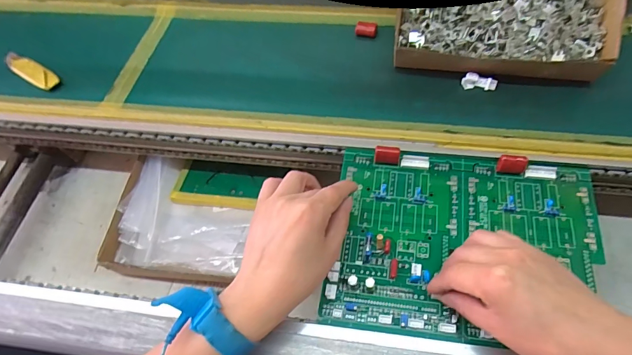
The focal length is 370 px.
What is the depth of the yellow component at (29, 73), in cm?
44.4
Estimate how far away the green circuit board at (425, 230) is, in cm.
32.9
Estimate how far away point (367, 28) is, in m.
0.44
